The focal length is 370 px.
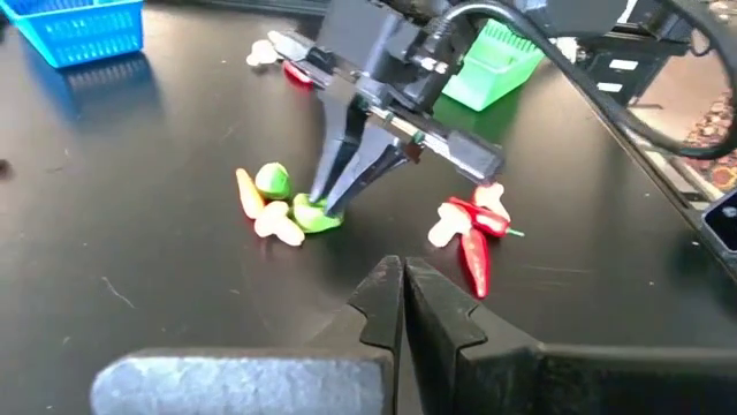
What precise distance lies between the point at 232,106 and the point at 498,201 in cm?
26.8

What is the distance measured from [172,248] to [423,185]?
0.657 ft

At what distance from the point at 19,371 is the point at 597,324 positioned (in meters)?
0.338

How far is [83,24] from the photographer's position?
1.195ft

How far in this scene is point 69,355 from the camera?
0.195 metres

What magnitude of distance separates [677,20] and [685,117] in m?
1.644

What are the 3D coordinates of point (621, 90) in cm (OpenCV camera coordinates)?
(45.0, -21.6, 66.4)

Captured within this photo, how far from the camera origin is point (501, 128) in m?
0.405

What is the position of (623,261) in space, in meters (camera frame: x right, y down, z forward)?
(0.202, 0.040, 0.295)

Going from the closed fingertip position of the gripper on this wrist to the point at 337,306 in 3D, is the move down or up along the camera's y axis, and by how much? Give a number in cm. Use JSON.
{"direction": "down", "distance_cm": 4.1}

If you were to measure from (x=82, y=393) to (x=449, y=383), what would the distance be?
20.8 centimetres

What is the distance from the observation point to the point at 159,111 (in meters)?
0.349

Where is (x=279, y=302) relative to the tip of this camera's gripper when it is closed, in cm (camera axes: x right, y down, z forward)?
(-6.7, 3.8, 12.2)

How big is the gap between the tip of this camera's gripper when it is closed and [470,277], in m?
0.169

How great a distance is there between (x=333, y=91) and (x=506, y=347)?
0.217m

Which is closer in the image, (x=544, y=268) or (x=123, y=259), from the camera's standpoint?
(x=123, y=259)

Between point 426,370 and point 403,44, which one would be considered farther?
point 403,44

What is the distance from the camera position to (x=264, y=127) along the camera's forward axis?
353mm

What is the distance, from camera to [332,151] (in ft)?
0.825

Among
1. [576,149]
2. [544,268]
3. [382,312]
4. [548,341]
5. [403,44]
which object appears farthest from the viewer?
[576,149]

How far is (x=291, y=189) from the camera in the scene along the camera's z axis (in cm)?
30.1

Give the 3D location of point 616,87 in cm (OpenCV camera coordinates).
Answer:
(43.8, -22.0, 65.8)

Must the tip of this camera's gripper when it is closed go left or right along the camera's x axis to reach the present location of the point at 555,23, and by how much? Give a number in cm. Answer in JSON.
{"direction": "right", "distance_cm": 8.1}

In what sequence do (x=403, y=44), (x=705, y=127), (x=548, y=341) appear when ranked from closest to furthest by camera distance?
(x=403, y=44) < (x=548, y=341) < (x=705, y=127)

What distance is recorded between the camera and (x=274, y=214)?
257 millimetres

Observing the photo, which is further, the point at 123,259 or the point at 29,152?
the point at 29,152

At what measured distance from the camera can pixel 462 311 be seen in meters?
0.071
